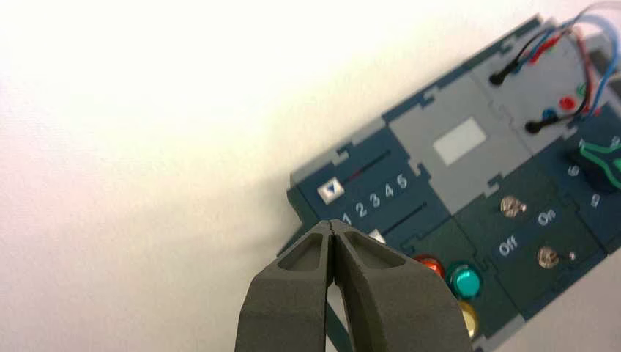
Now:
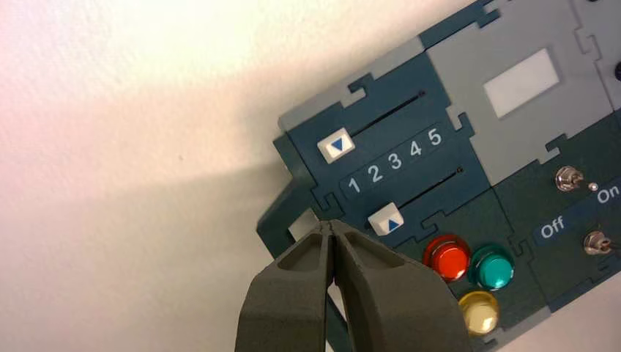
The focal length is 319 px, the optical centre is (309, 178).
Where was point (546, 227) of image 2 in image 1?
[503, 246]
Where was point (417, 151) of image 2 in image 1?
[390, 192]
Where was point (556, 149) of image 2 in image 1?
[496, 185]
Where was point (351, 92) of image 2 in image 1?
[339, 154]
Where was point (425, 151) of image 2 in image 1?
[396, 192]
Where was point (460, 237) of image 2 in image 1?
[434, 256]
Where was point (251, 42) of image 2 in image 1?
[269, 130]
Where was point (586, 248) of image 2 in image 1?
[539, 262]
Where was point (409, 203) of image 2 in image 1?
[390, 231]
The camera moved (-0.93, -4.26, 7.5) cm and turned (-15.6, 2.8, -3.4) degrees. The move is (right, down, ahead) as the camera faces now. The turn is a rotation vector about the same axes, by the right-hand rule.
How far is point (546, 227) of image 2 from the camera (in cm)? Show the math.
Same point in image 1: (503, 246)
Lens distortion: small
Without the rotation = (503, 246) rotated by (15.6, -2.8, 3.4) degrees = (476, 168)
Disparity in x = 476 - 546 = -70 px
Pixels from centre = 476 - 309 = 167 px
Depth = (focal length * move right - pixels from centre * move ahead) / disparity = (319 * (-0.93) - 167 * 7.5) / (-70) = (-296.67 - 1252.5) / (-70) = -1549.17 / (-70) = 22.1 cm
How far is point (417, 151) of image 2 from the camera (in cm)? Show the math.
Same point in image 1: (390, 192)
Lens distortion: small
Without the rotation = (390, 192) rotated by (15.6, -2.8, 3.4) degrees = (377, 109)
Disparity in y = 109 - 151 = -42 px
Pixels from centre = 109 - 178 = -69 px
Depth = (focal length * move down - pixels from centre * move ahead) / disparity = (319 * (-4.26) - (-69) * 7.5) / (-42) = (-1358.94 - (-517.5)) / (-42) = -841.44 / (-42) = 20.0 cm
